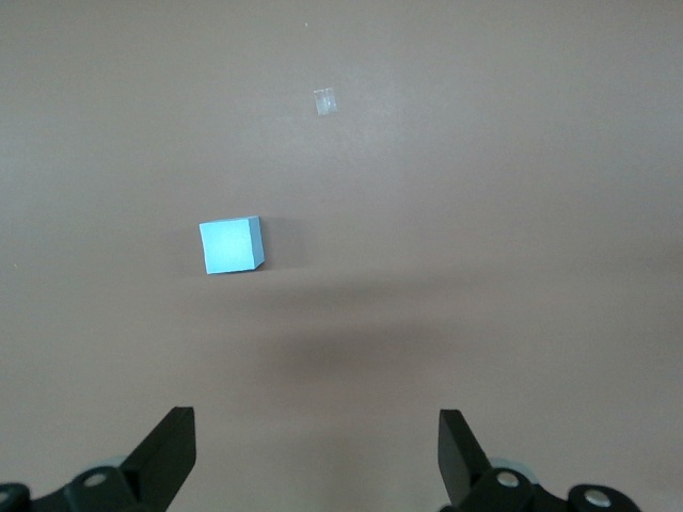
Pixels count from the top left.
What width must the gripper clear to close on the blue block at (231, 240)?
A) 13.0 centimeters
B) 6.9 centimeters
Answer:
B
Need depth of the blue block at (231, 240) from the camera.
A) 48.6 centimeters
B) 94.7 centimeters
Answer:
A
